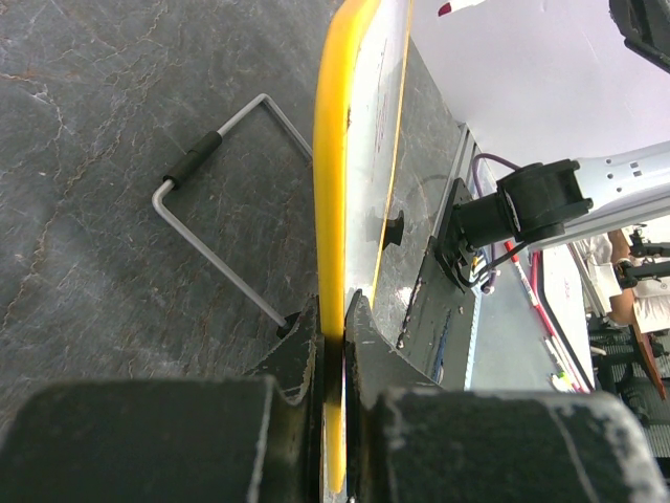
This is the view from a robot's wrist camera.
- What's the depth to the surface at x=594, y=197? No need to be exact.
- 45 cm
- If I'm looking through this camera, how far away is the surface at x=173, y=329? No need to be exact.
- 21 cm
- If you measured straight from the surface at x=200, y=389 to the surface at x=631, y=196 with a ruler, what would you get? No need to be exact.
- 83 cm
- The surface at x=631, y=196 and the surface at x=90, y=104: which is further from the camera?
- the surface at x=631, y=196
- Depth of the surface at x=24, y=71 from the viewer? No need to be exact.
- 19 cm
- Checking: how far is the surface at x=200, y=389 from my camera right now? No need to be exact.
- 3 cm
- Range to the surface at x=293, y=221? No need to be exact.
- 30 cm
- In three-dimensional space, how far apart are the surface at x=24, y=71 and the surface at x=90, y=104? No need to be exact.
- 3 cm
